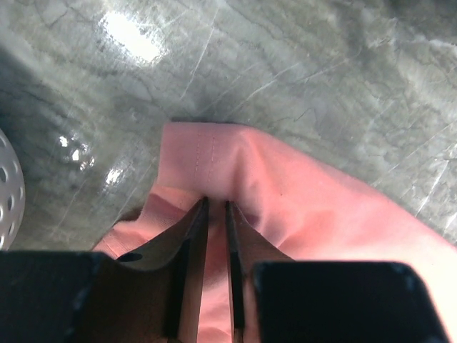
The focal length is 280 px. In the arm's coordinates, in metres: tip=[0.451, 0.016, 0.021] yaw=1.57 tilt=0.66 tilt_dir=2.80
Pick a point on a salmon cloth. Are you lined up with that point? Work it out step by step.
Salmon cloth: pixel (318, 214)
Spot straight below the gripper: (214, 203)
Offset right in the picture ≈ 0.063 m
Offset up in the picture ≈ -0.012 m
Picture right, in the arm's axes = (cos(yaw), sin(yaw)) = (cos(1.57), sin(1.57)) = (0.001, 1.000)
Picture up, in the arm's axes = (-sin(yaw), cos(yaw)) = (-1.000, 0.001)
Move = offset right × picture right + offset up × picture up = 0.063 × (0.001, 1.000) + (-0.012) × (-1.000, 0.001) = (0.012, 0.063) m
Goal = tip + move = (0.451, 0.016) + (0.012, 0.063) = (0.463, 0.079) m
Length of the move = √(0.012² + 0.063²) = 0.064 m
Lined up (within 0.02 m)? 0.064 ≥ 0.02, so no
